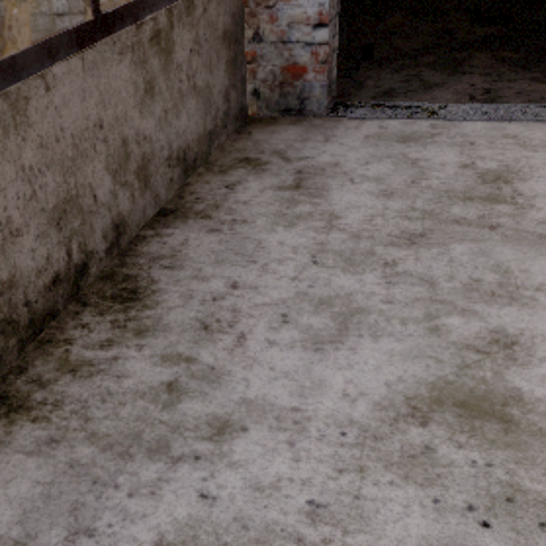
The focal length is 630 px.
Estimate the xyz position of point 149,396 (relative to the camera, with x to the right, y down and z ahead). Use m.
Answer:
(-0.40, 0.40, 1.97)

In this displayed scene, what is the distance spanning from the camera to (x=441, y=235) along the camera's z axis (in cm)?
287

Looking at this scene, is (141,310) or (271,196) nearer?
(141,310)

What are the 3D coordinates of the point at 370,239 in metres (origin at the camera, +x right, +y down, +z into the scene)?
(0.40, -0.11, 2.87)

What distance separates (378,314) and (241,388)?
63 centimetres

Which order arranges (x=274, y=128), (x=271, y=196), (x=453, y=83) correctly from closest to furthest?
(x=271, y=196)
(x=274, y=128)
(x=453, y=83)

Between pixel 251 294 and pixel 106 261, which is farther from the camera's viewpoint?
pixel 106 261

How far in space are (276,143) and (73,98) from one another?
172 cm

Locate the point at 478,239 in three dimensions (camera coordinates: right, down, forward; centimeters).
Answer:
(84, -11, 283)

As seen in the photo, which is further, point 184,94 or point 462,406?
point 184,94

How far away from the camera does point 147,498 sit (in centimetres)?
159

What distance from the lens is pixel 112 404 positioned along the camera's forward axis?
1935 millimetres

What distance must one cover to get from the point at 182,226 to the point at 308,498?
1.76 m

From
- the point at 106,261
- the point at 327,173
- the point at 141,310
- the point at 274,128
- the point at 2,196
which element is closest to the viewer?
the point at 2,196

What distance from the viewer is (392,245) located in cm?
281

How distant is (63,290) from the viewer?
95.9 inches

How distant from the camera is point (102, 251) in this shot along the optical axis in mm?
2717

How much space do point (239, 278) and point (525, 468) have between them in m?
1.33

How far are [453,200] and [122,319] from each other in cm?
169

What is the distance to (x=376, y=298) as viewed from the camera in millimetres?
2447

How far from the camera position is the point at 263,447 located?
1.76m

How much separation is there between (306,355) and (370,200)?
4.19 ft

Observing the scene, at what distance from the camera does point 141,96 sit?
2.97 m
